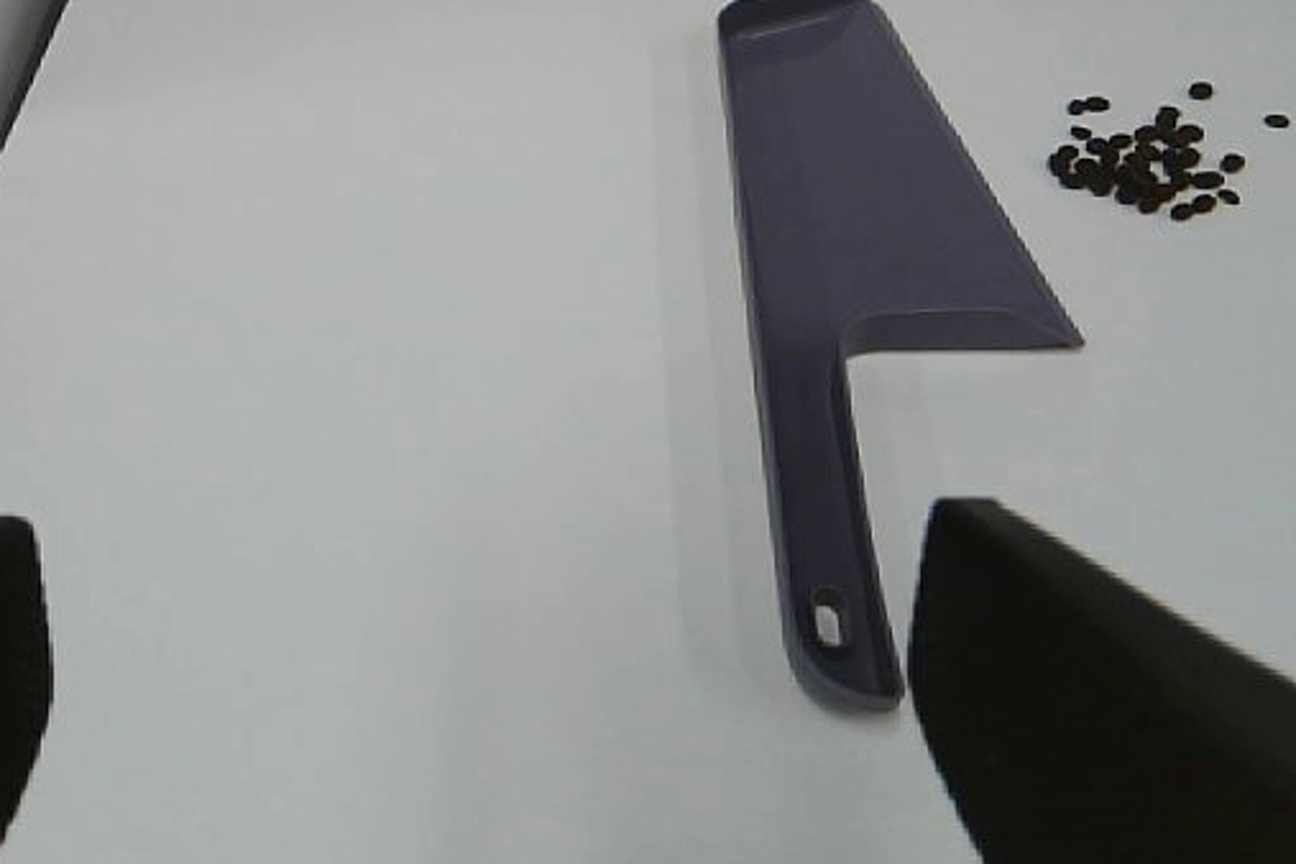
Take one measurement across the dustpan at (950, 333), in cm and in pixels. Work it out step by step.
Physical size ≈ 11.5 cm
Edges: (751, 357), (1068, 319)
Apparent size = √((1068 − 751)² + (357 − 319)²) = 319 px
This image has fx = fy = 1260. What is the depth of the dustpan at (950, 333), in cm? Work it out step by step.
Depth = focal length × physical size ÷ apparent size = 1260 × 11.5 ÷ 319 = 45.4 cm
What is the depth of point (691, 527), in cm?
40.5
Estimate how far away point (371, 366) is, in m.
0.457
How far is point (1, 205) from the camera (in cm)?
52.7
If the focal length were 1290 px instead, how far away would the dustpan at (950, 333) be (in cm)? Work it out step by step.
Depth = focal length × physical size ÷ apparent size = 1290 × 11.5 ÷ 319 = 46.5 cm
